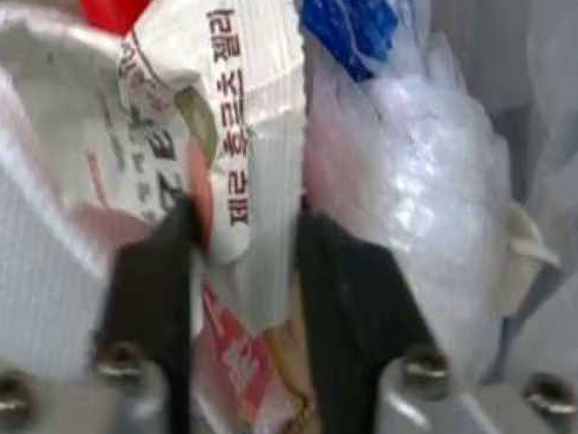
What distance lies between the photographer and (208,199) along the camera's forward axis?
0.417 feet

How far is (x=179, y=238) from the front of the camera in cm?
11.6

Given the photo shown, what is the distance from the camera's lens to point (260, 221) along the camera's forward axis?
5.12 inches

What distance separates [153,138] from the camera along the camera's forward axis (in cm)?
14.3

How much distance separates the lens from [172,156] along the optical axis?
0.468 ft

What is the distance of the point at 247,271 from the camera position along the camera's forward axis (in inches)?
5.25

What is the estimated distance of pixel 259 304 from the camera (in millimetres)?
136

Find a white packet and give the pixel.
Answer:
[224, 117]
